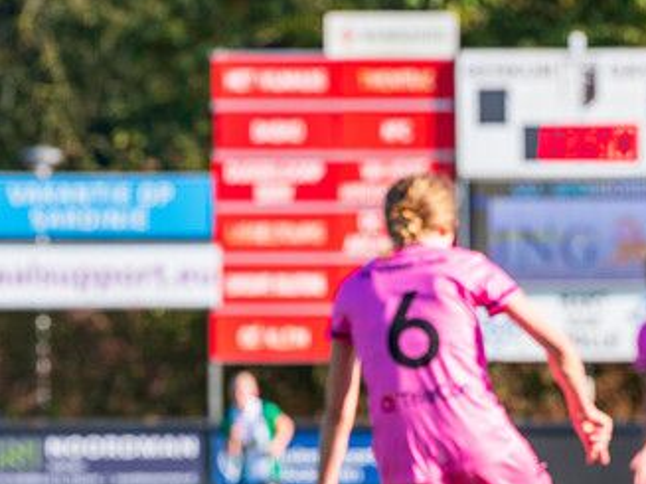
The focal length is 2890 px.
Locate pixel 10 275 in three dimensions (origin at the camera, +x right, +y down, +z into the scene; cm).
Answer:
(-293, 32, 2718)

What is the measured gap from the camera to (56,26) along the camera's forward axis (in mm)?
48288

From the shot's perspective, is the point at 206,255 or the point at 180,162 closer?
the point at 206,255

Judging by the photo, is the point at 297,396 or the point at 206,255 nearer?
the point at 206,255

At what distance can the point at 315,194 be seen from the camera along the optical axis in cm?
2545

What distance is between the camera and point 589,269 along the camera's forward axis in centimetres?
2521

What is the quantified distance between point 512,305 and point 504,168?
53.1 ft

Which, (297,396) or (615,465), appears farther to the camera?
(297,396)

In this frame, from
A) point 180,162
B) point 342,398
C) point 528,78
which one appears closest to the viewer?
point 342,398

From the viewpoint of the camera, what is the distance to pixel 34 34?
159ft

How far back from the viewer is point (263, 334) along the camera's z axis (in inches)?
1014

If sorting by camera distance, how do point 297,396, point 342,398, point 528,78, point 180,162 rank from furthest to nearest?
point 180,162
point 297,396
point 528,78
point 342,398

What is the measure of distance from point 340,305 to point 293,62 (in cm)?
1620

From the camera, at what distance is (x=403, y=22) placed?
2544 centimetres

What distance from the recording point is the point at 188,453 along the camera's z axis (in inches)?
1019

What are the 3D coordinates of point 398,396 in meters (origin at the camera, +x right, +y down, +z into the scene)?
(0.24, 0.49, 9.11)

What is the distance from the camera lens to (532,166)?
2491 centimetres

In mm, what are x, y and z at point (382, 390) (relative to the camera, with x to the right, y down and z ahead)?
(187, 468, 9140)

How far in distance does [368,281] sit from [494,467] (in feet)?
2.34

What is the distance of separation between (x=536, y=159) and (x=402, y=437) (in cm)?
1596

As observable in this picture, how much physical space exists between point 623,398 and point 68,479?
9.78 meters

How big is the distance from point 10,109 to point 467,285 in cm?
3881

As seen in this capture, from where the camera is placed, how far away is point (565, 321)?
1003 inches
